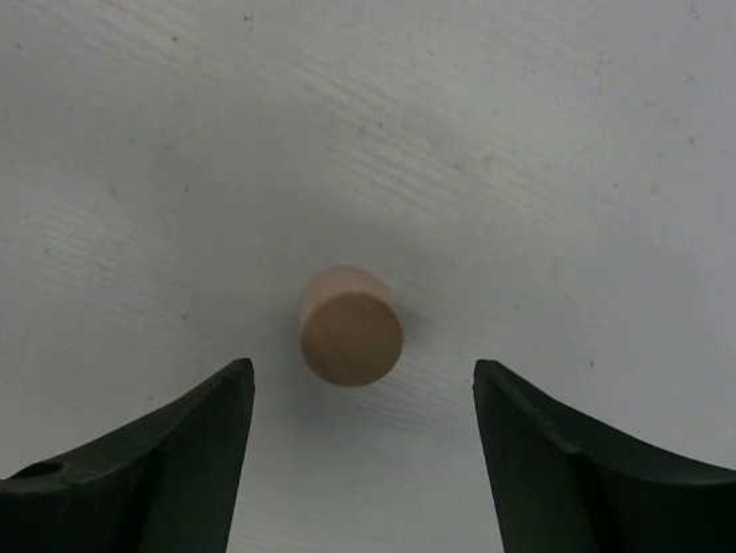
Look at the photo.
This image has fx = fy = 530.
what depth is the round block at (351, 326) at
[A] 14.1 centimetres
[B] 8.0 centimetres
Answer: A
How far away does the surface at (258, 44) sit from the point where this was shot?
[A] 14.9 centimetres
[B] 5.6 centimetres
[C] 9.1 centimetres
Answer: A
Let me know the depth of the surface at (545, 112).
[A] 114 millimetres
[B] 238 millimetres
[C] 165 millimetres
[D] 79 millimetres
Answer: C
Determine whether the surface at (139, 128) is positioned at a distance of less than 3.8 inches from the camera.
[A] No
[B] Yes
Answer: A
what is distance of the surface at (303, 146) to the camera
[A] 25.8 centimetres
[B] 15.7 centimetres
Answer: B
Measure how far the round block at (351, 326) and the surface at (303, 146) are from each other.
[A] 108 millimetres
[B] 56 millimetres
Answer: B
